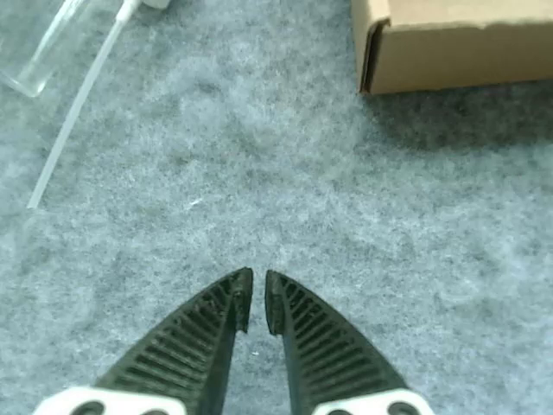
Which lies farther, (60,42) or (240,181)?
(60,42)

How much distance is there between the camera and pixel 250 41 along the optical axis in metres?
0.159

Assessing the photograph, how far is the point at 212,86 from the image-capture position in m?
0.157

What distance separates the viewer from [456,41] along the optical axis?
11.3 cm

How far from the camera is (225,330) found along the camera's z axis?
0.099 meters

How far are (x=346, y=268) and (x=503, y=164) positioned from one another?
0.218ft

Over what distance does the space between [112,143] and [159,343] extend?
96mm

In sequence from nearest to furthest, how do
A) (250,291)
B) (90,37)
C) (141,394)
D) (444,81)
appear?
(141,394)
(250,291)
(444,81)
(90,37)

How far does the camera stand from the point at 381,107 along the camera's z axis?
0.147 metres

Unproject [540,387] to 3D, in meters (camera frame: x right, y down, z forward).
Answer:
(0.081, 0.057, 0.123)

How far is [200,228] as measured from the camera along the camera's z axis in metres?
0.146

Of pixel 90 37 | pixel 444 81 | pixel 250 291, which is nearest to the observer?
pixel 250 291

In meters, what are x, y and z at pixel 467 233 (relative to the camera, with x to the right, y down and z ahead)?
(0.063, 0.009, 0.135)

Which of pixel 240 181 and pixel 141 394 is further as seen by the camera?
pixel 240 181

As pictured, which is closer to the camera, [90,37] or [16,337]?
[16,337]

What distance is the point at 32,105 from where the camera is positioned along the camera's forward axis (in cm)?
16.4

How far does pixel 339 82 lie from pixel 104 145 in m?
0.097

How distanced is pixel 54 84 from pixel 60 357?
0.362 feet

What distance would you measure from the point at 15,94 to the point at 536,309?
8.55 inches

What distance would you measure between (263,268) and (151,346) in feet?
0.188

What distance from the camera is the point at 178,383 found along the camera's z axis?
0.264 feet

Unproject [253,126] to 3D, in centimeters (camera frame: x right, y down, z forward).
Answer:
(-1.3, -3.2, 15.1)

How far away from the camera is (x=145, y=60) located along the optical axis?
162 mm
